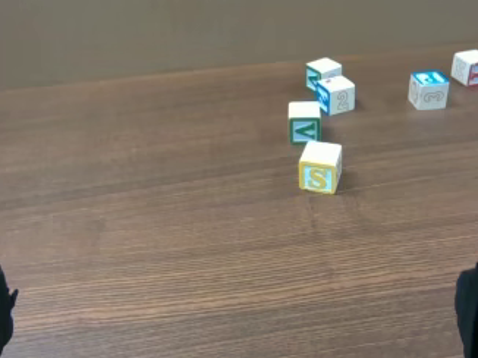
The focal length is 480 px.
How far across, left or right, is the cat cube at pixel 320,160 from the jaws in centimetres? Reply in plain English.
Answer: Approximately 6.2 cm to the right.
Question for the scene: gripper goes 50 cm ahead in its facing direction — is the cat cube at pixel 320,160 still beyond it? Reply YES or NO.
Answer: NO
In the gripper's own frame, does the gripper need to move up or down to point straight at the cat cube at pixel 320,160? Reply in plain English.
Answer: Move down.
